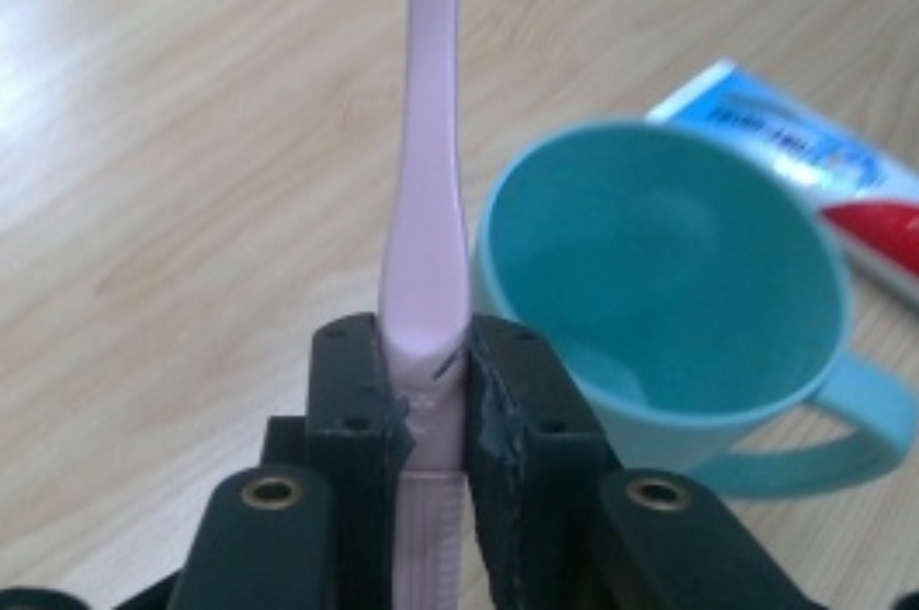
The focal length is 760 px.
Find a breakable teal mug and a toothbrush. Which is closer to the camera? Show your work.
Breakable teal mug: pixel (657, 258), depth ≈ 22.8 cm
Toothbrush: pixel (421, 279), depth ≈ 9.0 cm
Depths: 9.0 < 22.8
Answer: toothbrush
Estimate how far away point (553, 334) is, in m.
0.268
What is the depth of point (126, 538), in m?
0.239
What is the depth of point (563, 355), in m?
0.270
